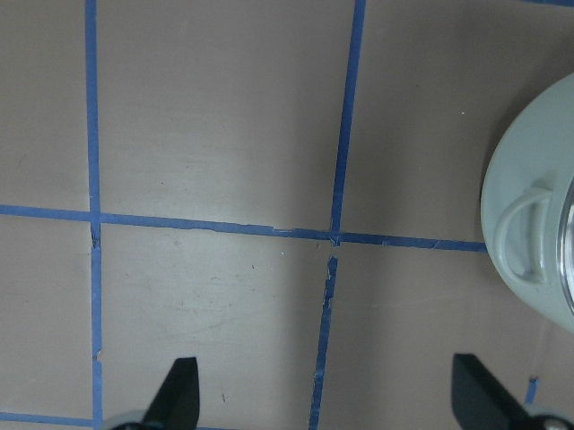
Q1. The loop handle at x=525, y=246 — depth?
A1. 31.0 centimetres

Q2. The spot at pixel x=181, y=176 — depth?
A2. 40.4 centimetres

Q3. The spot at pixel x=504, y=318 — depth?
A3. 44.1 centimetres

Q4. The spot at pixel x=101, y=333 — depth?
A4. 43.9 centimetres

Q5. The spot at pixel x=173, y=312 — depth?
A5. 43.4 centimetres

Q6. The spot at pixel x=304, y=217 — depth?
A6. 41.4 centimetres

